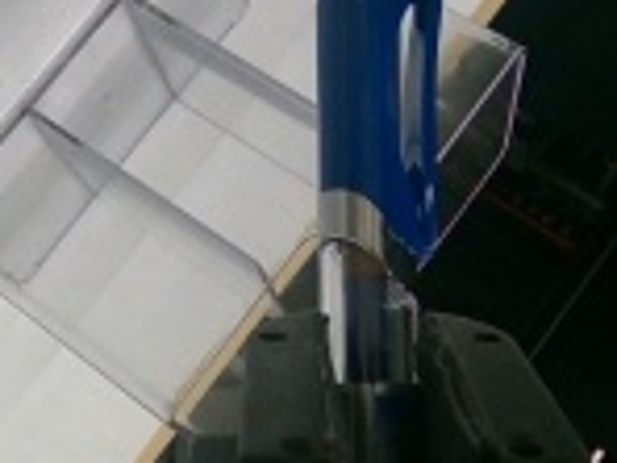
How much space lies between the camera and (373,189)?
96 mm

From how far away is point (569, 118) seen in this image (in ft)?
7.164

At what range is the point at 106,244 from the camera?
22.3 cm

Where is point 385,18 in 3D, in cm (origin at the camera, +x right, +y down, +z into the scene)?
(0.8, -2.2, 9.9)

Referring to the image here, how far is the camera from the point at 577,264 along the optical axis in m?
2.113

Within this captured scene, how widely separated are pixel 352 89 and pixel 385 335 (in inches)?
1.03

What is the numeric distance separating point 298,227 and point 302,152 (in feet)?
0.066

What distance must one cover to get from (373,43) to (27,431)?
0.942 ft

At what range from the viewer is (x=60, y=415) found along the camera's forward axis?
35.6cm

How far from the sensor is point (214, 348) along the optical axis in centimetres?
20.9

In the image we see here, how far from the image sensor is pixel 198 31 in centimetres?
24.3

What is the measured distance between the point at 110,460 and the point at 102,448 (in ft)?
0.068

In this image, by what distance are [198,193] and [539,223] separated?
6.685 feet

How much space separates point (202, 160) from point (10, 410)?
0.148 m

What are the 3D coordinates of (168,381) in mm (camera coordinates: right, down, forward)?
(-32, 35, 207)

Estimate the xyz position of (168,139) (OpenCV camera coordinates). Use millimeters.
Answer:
(-35, -23, 232)

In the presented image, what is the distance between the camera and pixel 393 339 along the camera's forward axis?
92 millimetres

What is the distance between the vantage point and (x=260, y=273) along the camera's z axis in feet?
0.701
